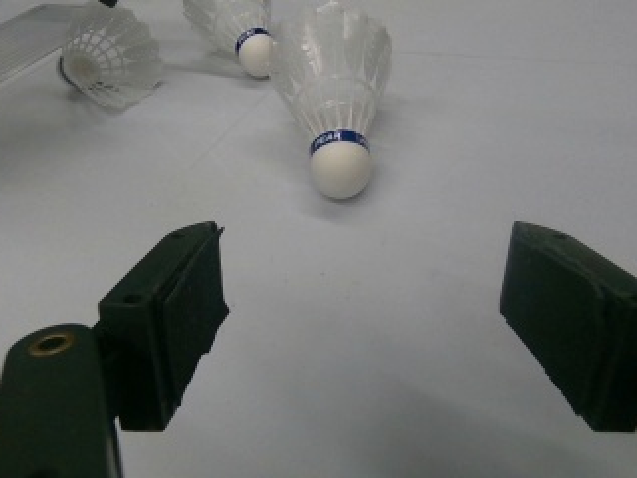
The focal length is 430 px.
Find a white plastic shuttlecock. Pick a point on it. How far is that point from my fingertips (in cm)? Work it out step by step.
Where the fingertips would meet: pixel (361, 264), depth: about 11.2 cm
White plastic shuttlecock: pixel (333, 44), depth: about 18.4 cm
Forward = object depth - fingertip depth = 18.4 - 11.2 = 7.2 cm
Right of the fingertips: about -0.6 cm
Down from the fingertips: about -8.9 cm
Straight-line distance = sqrt(forward^2 + right^2 + down^2) = sqrt(7.2^2 + (-0.6)^2 + (-8.9)^2) = 11.5 cm
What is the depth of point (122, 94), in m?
0.296
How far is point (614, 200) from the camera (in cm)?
16.5
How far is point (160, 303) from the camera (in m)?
0.067
